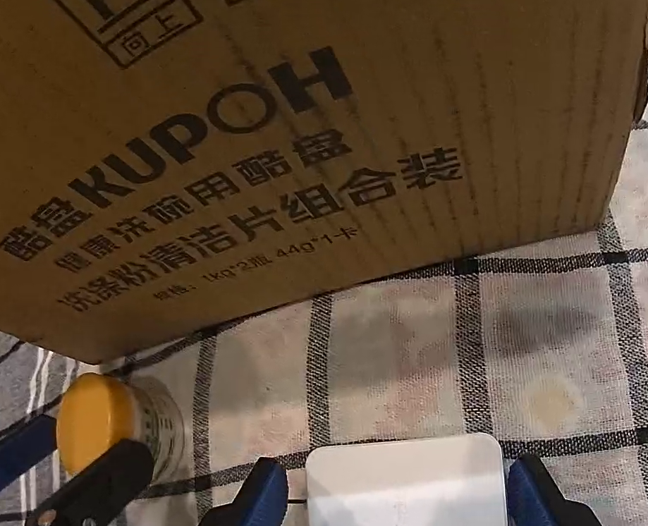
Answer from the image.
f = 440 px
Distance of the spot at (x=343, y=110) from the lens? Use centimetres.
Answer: 8 cm
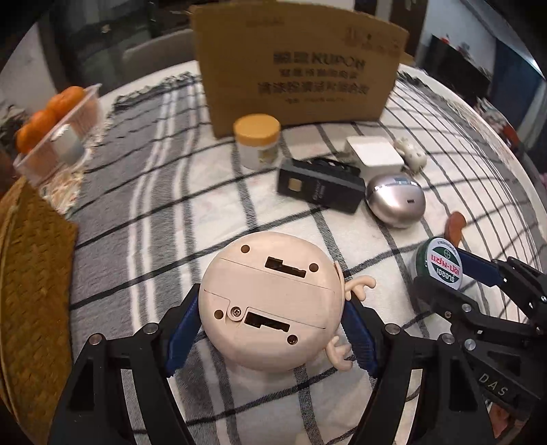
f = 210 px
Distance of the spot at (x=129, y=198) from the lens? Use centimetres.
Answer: 18 cm
